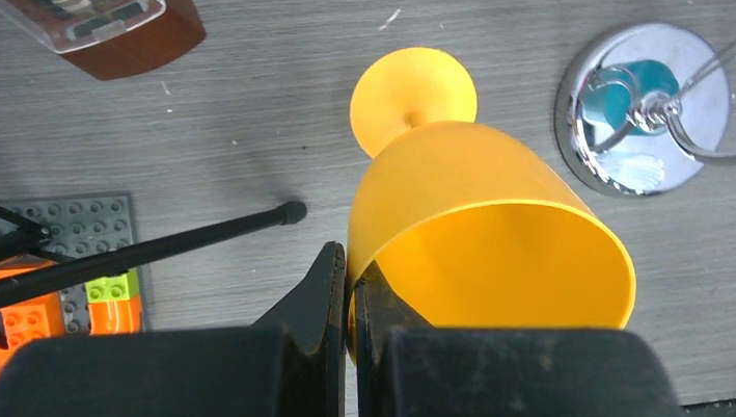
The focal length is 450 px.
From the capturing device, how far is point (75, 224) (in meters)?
0.348

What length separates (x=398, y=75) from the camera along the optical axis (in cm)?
25.0

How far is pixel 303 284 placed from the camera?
10.9cm

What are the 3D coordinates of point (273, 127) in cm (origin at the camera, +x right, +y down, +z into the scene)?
(-7.7, -6.6, 36.4)

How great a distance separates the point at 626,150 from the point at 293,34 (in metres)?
0.289

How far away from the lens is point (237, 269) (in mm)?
378

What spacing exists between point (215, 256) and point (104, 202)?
0.314 feet

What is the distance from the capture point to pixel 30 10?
24.0 centimetres

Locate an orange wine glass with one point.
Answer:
(473, 216)

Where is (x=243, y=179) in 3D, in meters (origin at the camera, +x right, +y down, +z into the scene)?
(-0.102, -0.024, 0.367)

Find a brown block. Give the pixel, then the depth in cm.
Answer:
[154,42], 31.0 cm

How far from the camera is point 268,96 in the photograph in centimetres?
36.0

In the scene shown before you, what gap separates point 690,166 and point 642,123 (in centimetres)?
6.1

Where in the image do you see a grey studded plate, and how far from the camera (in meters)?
(75, 308), 0.355 meters

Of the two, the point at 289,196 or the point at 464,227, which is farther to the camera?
the point at 289,196

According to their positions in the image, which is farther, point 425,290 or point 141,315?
point 141,315

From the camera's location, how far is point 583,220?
0.460 ft

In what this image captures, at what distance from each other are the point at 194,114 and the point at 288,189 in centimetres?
9.5

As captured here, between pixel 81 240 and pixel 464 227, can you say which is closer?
pixel 464 227

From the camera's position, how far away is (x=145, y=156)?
1.173 feet
